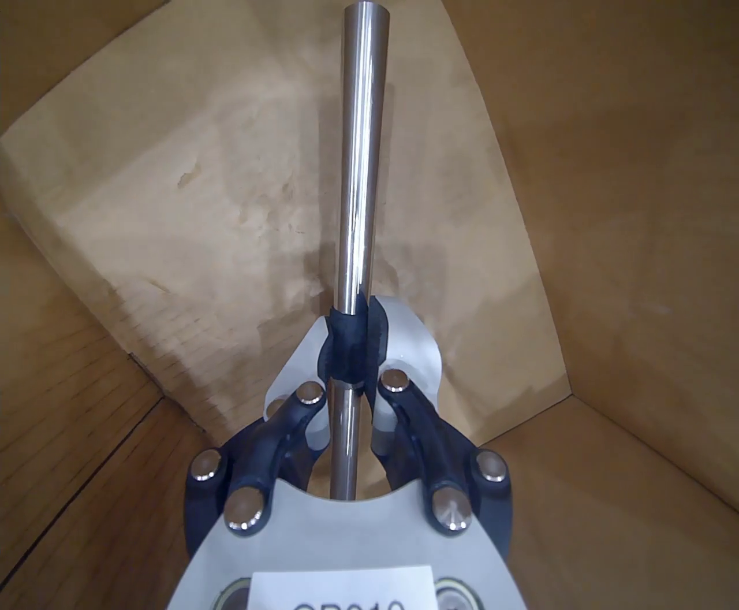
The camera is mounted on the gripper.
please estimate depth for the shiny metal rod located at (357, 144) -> 3.6 in
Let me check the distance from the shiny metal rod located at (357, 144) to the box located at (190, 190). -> 3.8 in
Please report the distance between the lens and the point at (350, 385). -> 4.7 in
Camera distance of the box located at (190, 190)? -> 5.4 in
